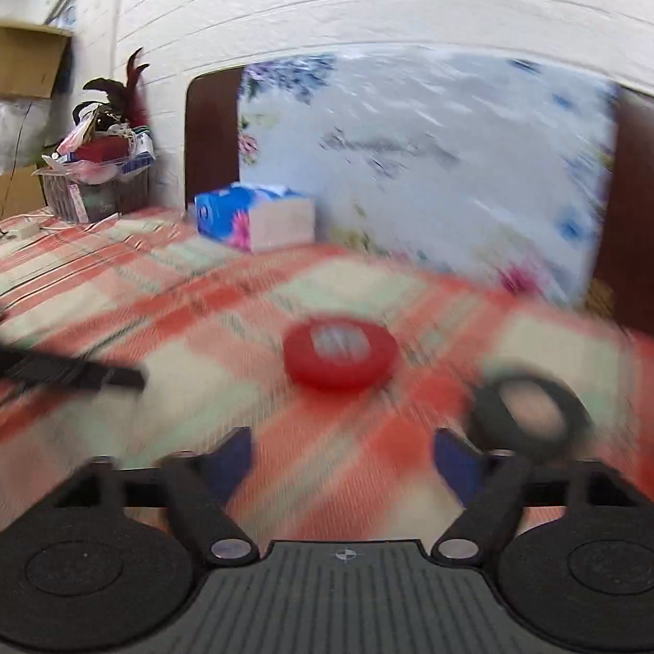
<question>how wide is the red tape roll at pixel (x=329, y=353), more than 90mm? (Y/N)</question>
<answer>N</answer>
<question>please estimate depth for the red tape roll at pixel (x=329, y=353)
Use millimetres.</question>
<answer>233mm, roughly.</answer>
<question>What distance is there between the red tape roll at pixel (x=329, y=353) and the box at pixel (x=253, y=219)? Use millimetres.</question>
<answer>The distance is about 241mm.</answer>
